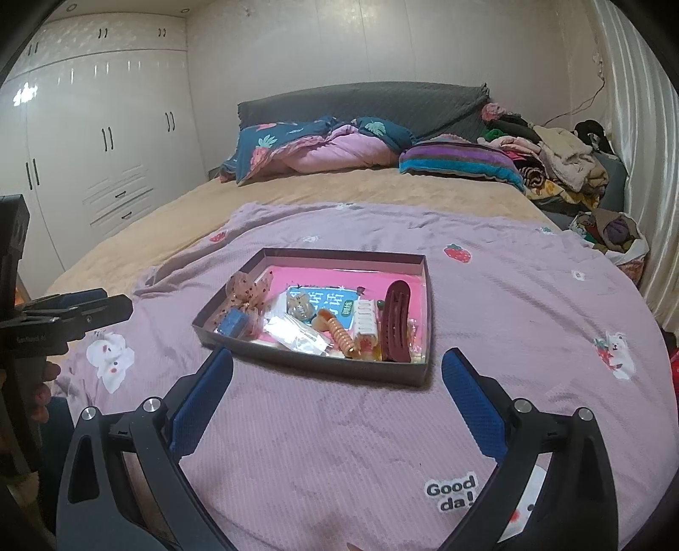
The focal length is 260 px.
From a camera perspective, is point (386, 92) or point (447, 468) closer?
point (447, 468)

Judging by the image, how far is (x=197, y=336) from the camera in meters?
0.321

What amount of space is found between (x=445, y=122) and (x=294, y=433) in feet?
6.906

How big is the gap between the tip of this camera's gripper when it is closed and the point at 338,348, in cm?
18.9

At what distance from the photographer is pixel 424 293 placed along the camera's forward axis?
36.7 cm

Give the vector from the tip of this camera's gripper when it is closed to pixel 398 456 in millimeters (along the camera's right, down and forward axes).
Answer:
(54, 125, 62)

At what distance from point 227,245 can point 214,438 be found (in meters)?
0.485

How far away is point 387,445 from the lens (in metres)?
0.202

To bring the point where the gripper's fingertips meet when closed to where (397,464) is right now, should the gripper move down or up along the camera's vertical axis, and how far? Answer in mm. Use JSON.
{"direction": "down", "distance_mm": 130}

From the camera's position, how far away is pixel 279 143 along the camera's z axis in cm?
120.8

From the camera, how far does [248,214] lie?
725 millimetres

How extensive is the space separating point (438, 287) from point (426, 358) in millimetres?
174

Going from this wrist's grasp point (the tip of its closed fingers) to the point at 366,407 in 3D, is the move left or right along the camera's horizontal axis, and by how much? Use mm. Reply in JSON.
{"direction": "right", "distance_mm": 28}

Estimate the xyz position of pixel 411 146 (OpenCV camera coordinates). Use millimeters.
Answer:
(394, -706, 1223)

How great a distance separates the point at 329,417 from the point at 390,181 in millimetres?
969

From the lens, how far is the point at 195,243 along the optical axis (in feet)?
2.203

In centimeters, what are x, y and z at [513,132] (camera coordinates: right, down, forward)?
(115.8, -96.5, 122.1)

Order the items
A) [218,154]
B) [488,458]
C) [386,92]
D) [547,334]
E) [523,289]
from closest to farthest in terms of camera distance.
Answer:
[488,458], [547,334], [523,289], [386,92], [218,154]

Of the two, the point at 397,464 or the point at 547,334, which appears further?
the point at 547,334

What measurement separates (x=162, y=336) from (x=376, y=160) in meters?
1.259

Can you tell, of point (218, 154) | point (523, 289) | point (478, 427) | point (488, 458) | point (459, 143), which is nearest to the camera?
point (478, 427)

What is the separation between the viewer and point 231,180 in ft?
4.999

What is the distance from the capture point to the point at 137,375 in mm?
275

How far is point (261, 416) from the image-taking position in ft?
0.780

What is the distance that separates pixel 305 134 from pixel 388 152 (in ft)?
1.469

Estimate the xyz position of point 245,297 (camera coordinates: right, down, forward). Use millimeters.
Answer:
(-136, 28, 371)

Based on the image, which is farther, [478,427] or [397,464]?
[397,464]
